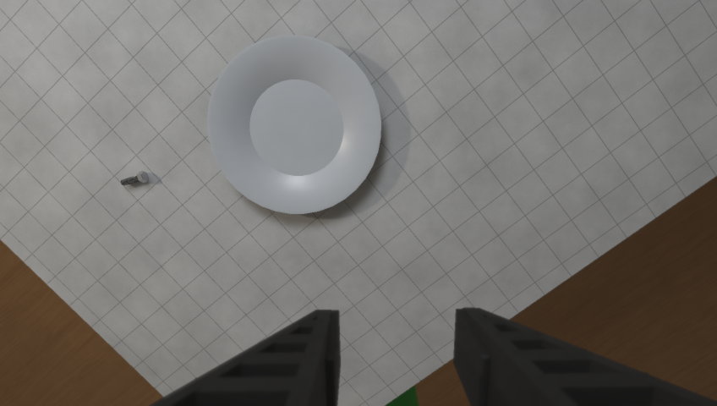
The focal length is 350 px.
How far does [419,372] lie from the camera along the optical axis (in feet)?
1.174

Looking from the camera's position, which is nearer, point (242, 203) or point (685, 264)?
point (242, 203)

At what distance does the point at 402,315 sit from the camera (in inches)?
13.62

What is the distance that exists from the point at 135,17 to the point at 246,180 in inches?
6.64

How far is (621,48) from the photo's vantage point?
294 millimetres

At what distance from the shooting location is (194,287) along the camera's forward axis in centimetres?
34.6

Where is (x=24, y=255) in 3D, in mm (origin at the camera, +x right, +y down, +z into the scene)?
(-333, 53, 344)

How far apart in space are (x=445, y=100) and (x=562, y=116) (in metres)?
0.105

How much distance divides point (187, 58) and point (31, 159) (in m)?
0.180

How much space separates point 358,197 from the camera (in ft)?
1.064

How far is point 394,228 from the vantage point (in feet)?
1.080

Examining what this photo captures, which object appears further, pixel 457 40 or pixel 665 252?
pixel 665 252

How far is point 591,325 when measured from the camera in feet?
3.788

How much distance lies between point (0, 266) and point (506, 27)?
164.0 centimetres

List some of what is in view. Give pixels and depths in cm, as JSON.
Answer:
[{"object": "bolt", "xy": [138, 178], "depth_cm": 31.7}, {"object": "plate", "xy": [293, 124], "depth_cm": 30.9}]

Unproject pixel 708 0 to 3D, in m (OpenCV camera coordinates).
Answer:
(0.290, -0.167, 0.285)

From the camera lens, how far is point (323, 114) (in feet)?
1.006
